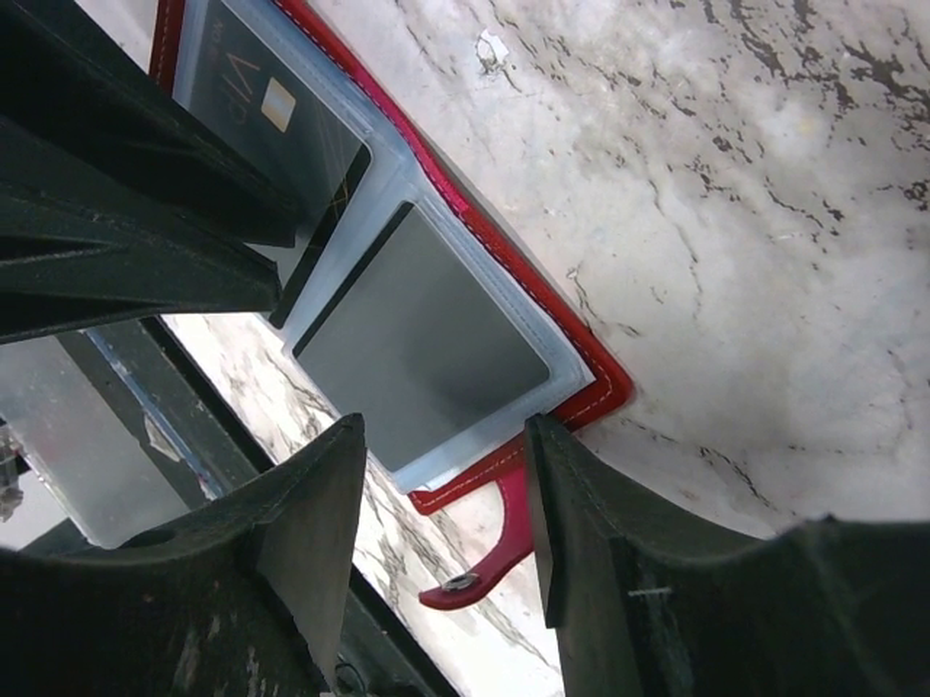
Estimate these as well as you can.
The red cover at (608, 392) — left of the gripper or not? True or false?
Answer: False
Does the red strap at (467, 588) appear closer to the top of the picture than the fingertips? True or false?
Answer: False
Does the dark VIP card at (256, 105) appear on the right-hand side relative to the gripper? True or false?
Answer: False
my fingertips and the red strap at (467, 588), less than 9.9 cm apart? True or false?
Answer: True
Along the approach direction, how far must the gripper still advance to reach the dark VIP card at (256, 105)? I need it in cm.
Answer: 6 cm
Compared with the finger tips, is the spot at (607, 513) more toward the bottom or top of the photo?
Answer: Bottom
